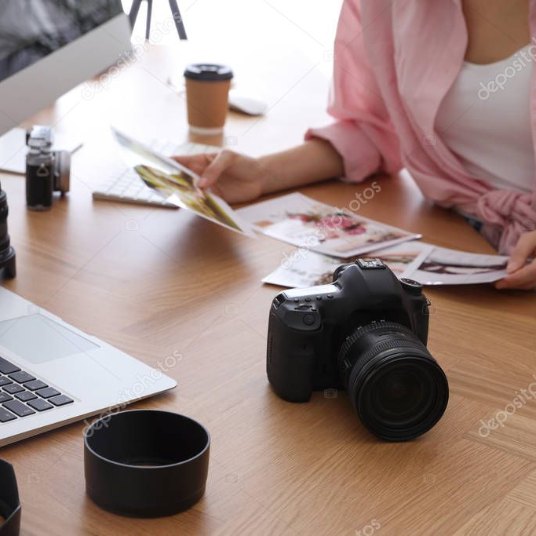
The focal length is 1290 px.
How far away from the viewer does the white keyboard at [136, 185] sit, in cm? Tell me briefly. The white keyboard at [136, 185] is at a depth of 163.9 cm.
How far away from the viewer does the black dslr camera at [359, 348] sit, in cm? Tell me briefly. The black dslr camera at [359, 348] is at a depth of 116.7 cm.
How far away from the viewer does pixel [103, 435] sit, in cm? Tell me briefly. Pixel [103, 435] is at a depth of 107.3 cm.
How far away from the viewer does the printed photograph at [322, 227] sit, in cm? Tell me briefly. The printed photograph at [322, 227] is at a depth of 157.9 cm.
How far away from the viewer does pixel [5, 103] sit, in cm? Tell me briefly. Pixel [5, 103] is at a depth of 154.0 cm.
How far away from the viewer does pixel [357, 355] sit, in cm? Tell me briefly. Pixel [357, 355] is at a depth of 116.5 cm.
